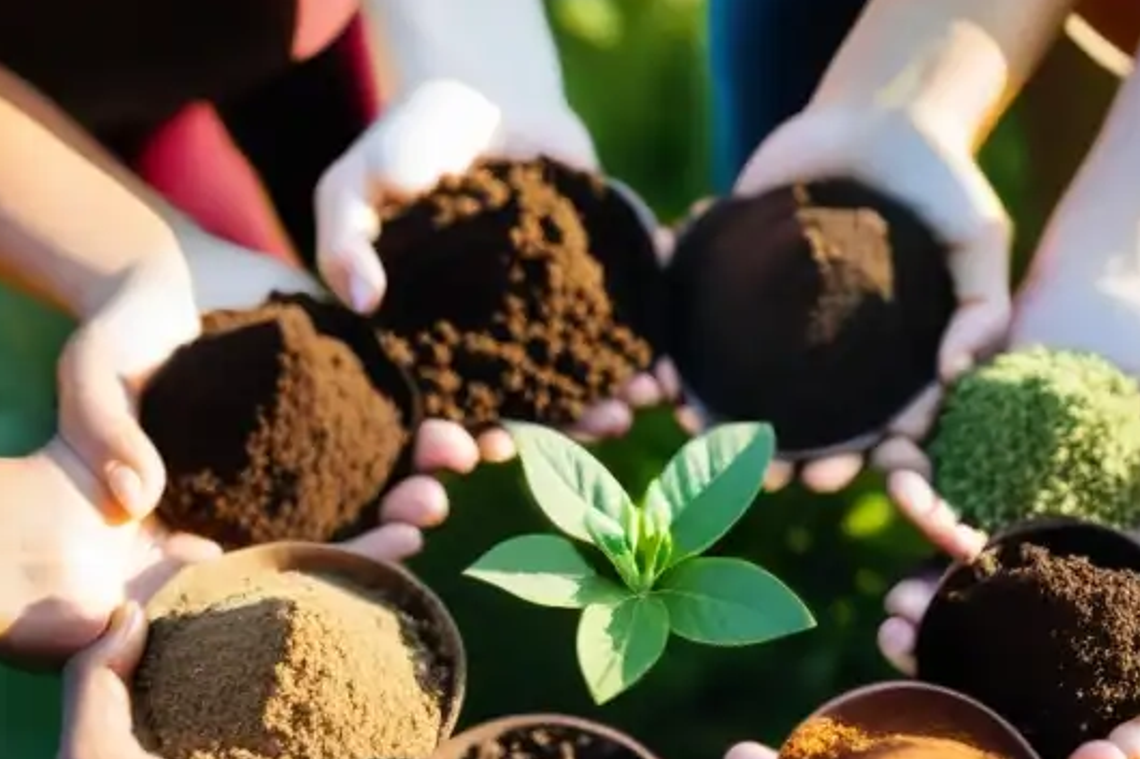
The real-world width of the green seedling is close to 88 mm.
